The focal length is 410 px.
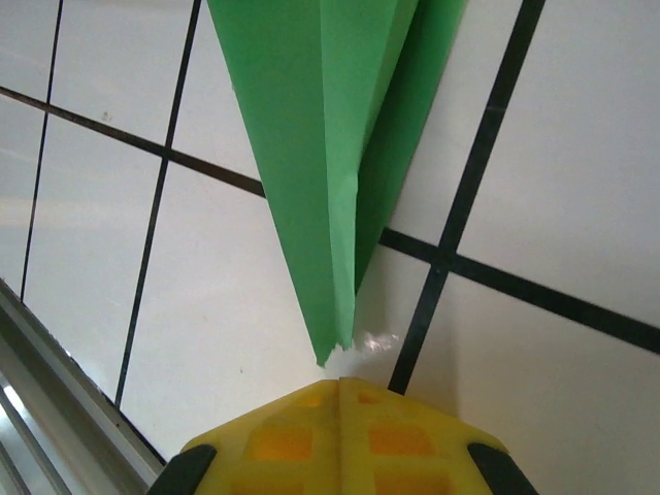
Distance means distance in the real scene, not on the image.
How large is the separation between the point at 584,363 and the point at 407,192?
0.148 ft

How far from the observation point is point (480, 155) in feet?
0.26

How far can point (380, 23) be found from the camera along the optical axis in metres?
0.08

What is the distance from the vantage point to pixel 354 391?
8.2 cm

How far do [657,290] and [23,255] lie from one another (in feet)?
0.83

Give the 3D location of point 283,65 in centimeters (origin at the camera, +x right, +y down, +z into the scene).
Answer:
(-1.2, -4.8, 10.5)

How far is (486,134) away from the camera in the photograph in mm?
77

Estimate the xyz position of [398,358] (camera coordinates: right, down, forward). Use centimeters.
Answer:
(1.5, 2.3, 8.8)

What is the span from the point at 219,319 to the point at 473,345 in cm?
7.4

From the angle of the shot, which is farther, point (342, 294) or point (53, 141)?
point (53, 141)

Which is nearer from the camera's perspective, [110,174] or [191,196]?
[191,196]

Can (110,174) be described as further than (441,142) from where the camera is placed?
Yes

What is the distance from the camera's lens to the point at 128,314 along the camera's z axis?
0.491 ft

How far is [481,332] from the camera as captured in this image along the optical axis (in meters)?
0.08

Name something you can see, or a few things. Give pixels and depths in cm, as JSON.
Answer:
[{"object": "white tiled counter", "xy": [536, 155], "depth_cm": 7.3}]

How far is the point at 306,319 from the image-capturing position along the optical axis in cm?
9.8

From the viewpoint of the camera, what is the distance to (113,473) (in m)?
0.15

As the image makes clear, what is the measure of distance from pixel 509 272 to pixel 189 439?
111mm
